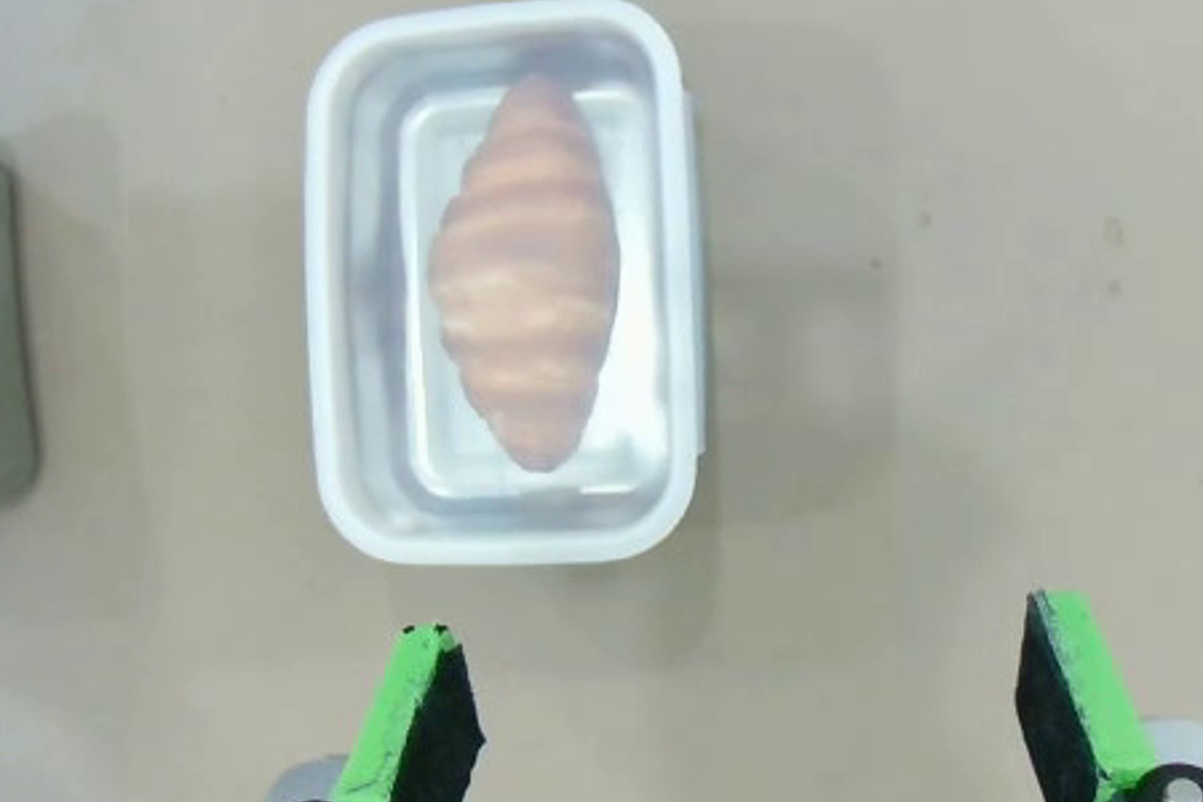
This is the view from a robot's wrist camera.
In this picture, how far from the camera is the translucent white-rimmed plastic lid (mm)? About 371 millimeters.
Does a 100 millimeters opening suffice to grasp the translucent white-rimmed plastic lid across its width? No.
